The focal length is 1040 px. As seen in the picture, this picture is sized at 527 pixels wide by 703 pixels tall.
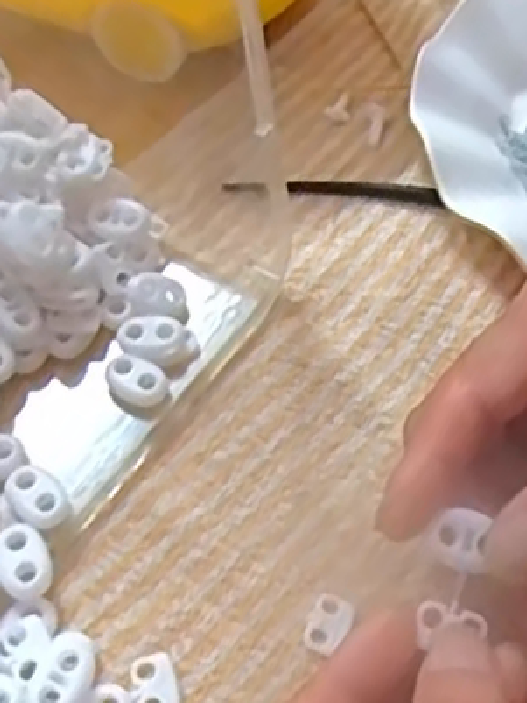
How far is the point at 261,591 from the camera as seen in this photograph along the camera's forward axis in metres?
0.321

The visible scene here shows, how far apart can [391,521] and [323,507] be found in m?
0.066

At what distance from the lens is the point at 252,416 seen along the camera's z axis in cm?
35.1

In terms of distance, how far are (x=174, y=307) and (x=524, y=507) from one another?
142 mm

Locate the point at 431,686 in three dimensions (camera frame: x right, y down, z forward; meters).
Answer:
(0.039, 0.076, 0.248)

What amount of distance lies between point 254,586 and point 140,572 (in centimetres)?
3.5

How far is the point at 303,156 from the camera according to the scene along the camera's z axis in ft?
1.336

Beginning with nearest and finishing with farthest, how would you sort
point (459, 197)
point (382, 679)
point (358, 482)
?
1. point (382, 679)
2. point (358, 482)
3. point (459, 197)

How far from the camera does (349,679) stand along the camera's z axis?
25.9cm

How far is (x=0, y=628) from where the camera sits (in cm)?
30.2

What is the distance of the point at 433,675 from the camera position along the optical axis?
250 mm

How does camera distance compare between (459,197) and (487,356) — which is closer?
(487,356)

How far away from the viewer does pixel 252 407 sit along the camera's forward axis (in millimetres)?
353

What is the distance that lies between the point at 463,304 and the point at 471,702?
6.60 inches

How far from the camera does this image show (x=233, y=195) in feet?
1.293

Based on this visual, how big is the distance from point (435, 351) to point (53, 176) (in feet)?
0.473

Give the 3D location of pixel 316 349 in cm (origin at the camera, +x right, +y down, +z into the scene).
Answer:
(1.8, -0.1, 36.3)

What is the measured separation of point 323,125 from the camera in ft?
1.366

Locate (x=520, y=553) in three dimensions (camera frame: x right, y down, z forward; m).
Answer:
(0.064, 0.050, 0.263)

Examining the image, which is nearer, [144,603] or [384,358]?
[144,603]

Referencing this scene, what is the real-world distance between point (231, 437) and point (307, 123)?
5.56 inches

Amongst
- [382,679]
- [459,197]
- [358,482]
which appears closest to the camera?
[382,679]
